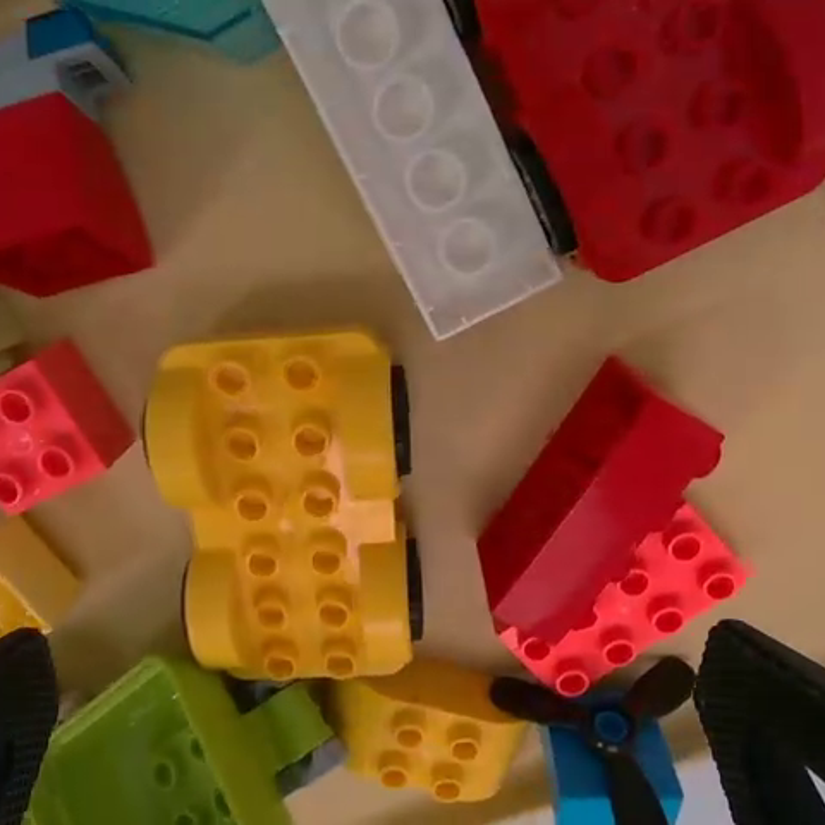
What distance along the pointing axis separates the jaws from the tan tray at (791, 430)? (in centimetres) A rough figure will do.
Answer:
about 9 centimetres
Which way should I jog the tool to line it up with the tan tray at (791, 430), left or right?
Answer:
right
